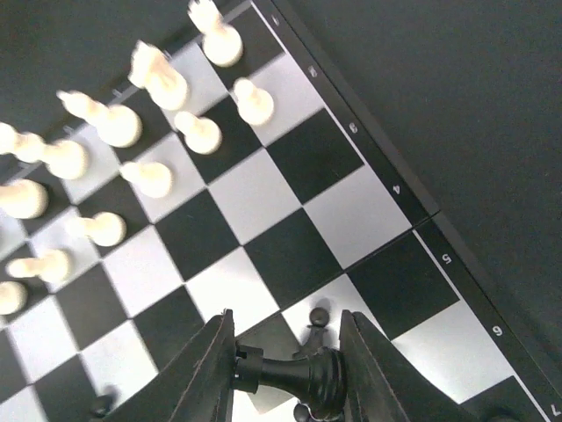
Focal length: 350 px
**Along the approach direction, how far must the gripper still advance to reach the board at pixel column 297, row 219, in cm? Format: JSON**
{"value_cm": 5.9}

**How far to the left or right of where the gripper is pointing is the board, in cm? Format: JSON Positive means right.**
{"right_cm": 0.5}

